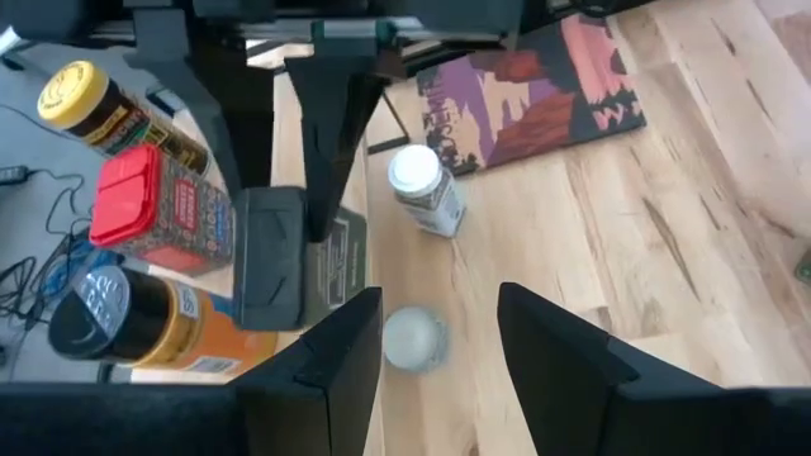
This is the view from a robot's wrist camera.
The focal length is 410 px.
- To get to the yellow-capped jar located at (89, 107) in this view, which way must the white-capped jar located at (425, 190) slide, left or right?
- Left
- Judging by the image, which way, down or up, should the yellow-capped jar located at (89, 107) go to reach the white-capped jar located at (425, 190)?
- Down
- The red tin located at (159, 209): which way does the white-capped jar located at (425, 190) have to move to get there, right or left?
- Left
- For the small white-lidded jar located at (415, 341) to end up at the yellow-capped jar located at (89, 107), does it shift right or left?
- Left
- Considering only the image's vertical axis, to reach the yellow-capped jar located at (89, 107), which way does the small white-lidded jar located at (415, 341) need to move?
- Up
